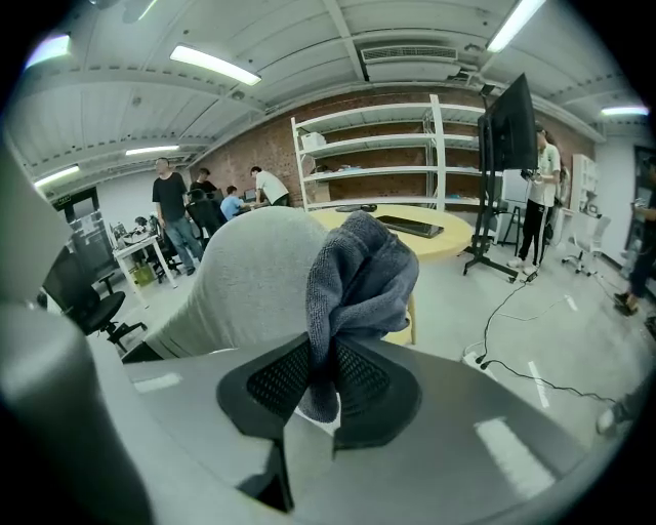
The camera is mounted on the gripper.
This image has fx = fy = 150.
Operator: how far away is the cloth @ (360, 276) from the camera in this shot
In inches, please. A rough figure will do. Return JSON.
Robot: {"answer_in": 4}
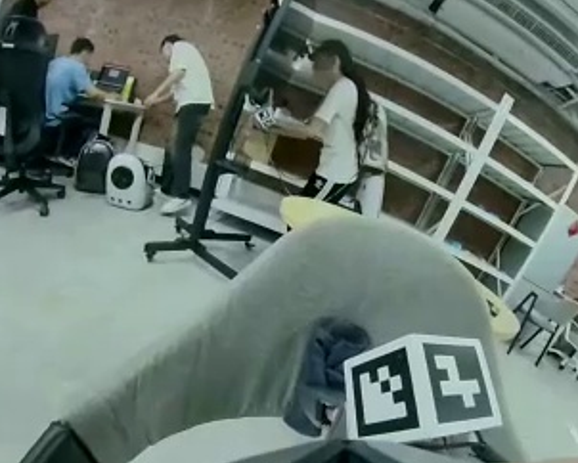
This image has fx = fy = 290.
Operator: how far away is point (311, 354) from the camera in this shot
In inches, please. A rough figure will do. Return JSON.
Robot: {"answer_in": 12}
